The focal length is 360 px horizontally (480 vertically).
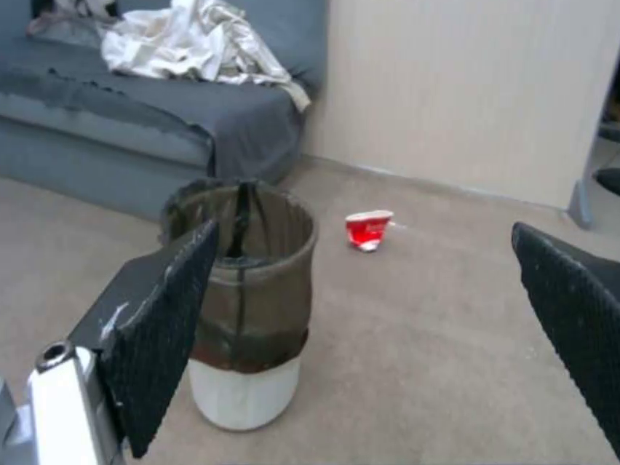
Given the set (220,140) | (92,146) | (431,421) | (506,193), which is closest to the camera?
(431,421)

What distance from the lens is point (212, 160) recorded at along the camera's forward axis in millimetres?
920

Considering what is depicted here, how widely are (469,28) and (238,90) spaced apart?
0.880 m

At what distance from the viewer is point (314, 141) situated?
1.642 metres

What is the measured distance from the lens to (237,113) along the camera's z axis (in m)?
1.016

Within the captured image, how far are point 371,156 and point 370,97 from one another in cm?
19.1

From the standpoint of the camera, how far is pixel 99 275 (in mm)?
883

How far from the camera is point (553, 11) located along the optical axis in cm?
123.4

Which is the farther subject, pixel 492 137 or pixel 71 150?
pixel 492 137

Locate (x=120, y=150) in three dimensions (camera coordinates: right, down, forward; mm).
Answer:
(-541, -174, 1044)

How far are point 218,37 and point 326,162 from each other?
1.977ft

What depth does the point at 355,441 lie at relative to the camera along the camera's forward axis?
579mm

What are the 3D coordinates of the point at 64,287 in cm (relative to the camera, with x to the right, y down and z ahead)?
(-56.0, 9.4, 83.8)

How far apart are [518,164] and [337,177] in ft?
2.405

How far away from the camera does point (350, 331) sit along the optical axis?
78.4cm

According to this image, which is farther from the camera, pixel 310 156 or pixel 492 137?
pixel 310 156

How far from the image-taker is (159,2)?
150.2cm

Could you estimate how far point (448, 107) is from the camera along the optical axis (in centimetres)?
142.9

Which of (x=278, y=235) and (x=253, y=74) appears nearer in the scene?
(x=278, y=235)

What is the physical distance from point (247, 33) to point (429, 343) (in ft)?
3.328

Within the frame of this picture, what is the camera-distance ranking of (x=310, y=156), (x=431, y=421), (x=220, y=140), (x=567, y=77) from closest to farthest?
(x=431, y=421) < (x=220, y=140) < (x=567, y=77) < (x=310, y=156)

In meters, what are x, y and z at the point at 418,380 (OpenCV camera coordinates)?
(0.212, 0.217, 0.685)

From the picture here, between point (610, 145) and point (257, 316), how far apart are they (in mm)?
2855
